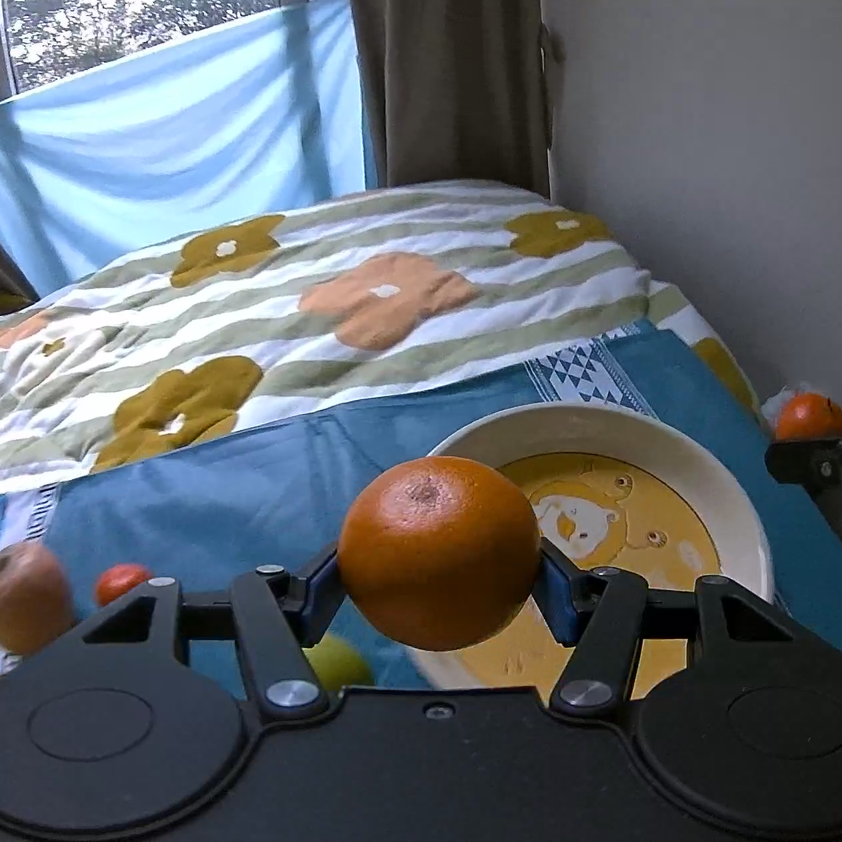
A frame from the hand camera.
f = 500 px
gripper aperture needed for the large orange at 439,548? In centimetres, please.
5.1 centimetres
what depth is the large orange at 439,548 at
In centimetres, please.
11.3 centimetres
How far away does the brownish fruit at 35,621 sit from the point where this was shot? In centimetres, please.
19.7 centimetres
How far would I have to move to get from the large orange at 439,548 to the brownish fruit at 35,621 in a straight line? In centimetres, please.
25.6 centimetres
